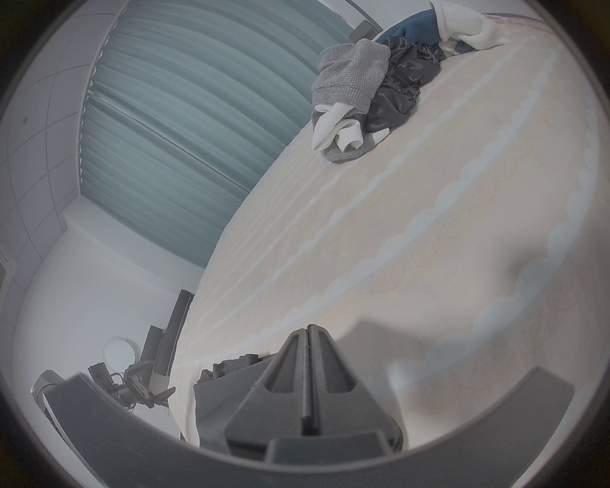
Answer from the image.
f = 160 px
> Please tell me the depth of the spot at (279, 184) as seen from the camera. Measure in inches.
~20.0in.
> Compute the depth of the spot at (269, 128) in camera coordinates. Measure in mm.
~1192mm.
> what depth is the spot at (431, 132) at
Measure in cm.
~12.4cm.
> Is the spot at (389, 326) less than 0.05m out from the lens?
No.
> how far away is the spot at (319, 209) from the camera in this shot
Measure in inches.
~8.8in.
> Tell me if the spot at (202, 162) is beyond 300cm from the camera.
No.
